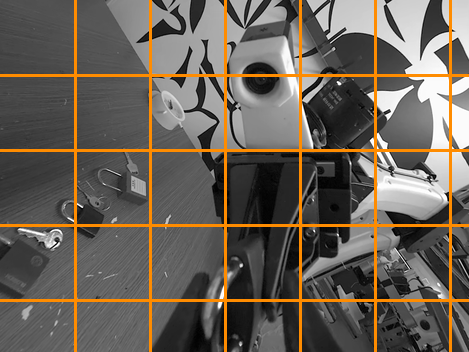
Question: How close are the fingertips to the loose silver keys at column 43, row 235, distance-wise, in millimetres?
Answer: 274

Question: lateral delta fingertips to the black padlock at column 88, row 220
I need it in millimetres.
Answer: 192 to the left

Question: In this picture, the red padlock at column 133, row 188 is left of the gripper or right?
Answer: left

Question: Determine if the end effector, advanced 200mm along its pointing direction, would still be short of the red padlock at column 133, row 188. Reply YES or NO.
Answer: YES.

